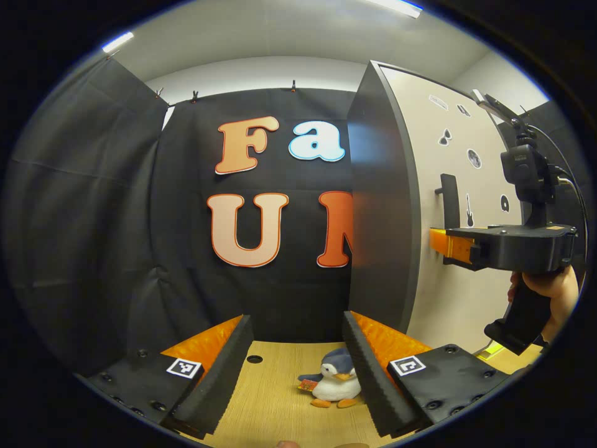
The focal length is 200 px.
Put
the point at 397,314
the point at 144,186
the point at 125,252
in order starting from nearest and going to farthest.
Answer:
the point at 397,314 < the point at 125,252 < the point at 144,186

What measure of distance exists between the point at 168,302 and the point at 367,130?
100.5 cm

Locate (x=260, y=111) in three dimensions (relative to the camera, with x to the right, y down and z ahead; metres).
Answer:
(-0.175, -0.594, 0.776)

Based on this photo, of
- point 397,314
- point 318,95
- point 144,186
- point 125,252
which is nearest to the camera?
point 397,314

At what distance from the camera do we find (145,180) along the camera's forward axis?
25.38 inches

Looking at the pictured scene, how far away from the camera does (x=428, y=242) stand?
0.824ft

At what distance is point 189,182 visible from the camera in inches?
29.10

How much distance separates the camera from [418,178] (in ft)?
0.846

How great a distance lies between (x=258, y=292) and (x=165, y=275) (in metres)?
0.409

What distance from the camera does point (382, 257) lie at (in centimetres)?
36.6

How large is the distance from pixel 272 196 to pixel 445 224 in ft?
1.996

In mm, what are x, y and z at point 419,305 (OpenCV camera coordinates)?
(192, 144, 247)

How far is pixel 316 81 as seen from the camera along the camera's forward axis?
2.634 feet

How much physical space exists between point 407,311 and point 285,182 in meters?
0.642

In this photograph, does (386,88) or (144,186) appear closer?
(386,88)

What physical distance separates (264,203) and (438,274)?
0.624m

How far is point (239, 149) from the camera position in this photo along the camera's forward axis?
75.5 centimetres

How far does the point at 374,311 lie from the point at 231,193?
67.0 cm

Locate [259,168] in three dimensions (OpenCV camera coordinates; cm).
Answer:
(-15.6, -24.9, 75.2)

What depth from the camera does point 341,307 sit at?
69.3cm

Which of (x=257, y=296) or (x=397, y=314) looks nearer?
(x=397, y=314)

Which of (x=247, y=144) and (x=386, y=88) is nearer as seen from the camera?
(x=386, y=88)

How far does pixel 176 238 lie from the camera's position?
2.344 feet
